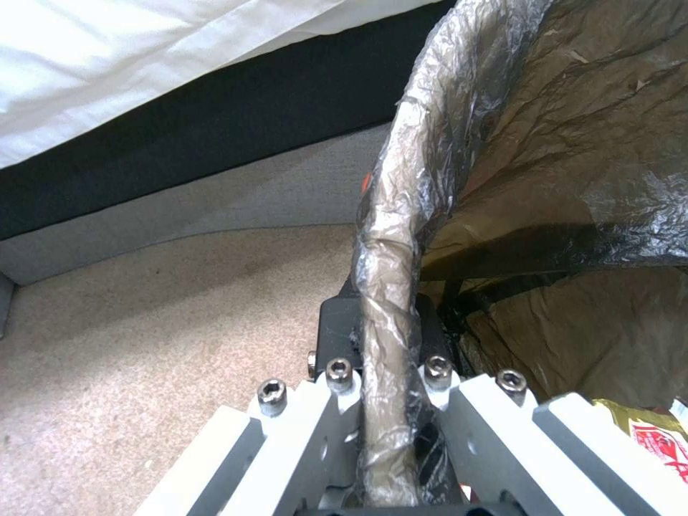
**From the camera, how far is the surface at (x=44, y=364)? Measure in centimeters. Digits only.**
69.1

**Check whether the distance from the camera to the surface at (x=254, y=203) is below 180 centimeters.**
yes

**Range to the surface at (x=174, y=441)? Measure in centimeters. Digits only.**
58.7

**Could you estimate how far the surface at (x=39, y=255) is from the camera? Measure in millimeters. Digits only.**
769

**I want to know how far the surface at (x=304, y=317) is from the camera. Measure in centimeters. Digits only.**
68.5

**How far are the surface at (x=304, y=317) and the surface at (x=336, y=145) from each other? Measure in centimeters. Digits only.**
25.4

